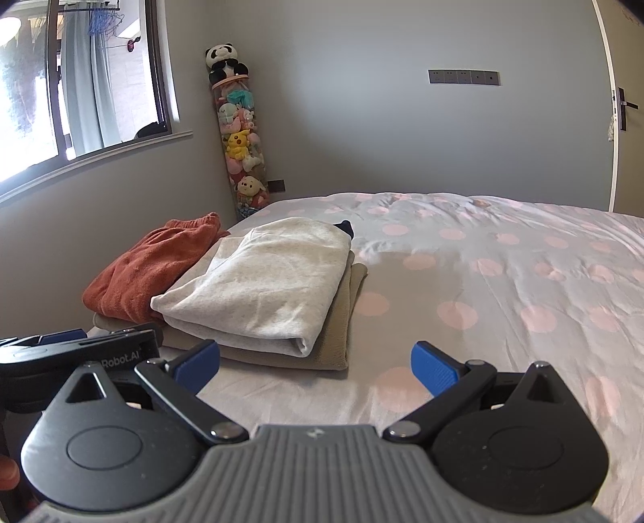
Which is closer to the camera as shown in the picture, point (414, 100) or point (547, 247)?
point (547, 247)

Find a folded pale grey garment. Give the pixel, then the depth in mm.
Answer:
(266, 282), 417 mm

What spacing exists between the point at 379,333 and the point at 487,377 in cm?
37.6

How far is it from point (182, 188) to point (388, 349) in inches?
67.59

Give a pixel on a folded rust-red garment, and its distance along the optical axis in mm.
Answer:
[153, 262], 483 mm

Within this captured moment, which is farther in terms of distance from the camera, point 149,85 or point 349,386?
point 149,85

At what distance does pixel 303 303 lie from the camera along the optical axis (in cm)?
38.4

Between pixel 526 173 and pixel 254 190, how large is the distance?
1.807m

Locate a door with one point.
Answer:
(624, 109)

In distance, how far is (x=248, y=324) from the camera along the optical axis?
378 millimetres

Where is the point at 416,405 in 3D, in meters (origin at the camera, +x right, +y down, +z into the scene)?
(0.121, 0.163, 0.325)

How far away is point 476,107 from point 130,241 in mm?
2115

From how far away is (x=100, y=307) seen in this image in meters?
0.466

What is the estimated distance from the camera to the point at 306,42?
154.1 cm

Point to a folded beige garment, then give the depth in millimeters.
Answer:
(342, 318), 409 millimeters

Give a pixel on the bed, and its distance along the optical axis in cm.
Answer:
[503, 282], 51.0 cm

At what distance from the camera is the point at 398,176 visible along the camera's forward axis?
5.857ft

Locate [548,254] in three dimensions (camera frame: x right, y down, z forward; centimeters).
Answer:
(55.2, -4.0, 56.4)

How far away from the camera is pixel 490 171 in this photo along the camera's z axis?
60.01 inches

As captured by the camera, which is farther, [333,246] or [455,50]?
[455,50]

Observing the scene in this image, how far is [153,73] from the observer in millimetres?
1411

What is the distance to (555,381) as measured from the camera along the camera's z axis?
0.068 metres
